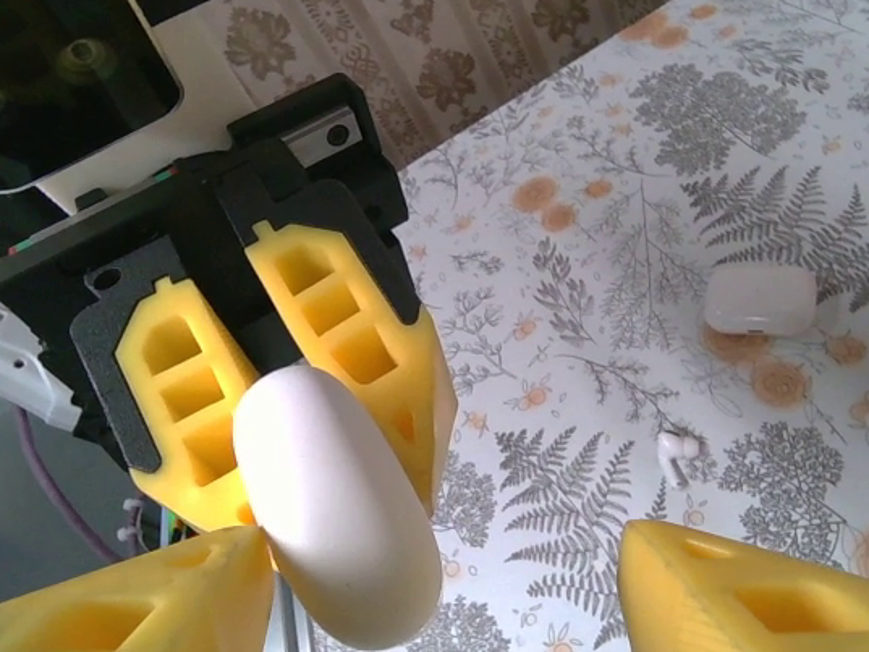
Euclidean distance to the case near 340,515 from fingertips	1.9 centimeters
